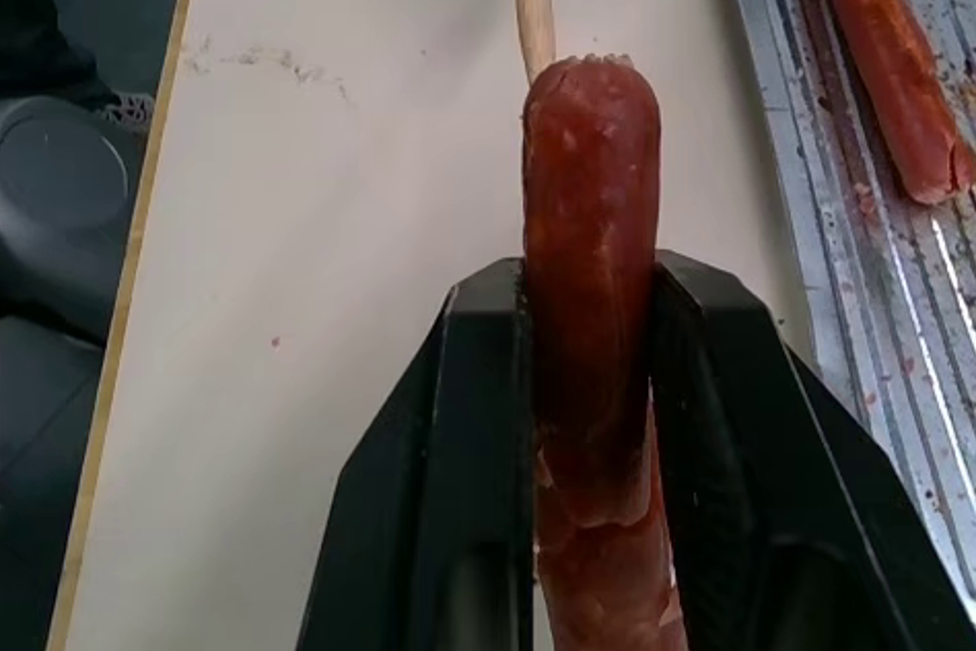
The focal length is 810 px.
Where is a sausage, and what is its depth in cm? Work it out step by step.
Pixel: (886, 42)
Edge pixels: (857, 66), (925, 38)
Apparent size = √((925 − 857)² + (66 − 38)²) = 74 px
Real size ≈ 1.8 cm
Distance = focal length × real size ÷ apparent size = 810 × 1.8 ÷ 74 = 19.7 cm
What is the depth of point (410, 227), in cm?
20.4
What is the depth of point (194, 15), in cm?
23.8
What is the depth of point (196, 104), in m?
0.222
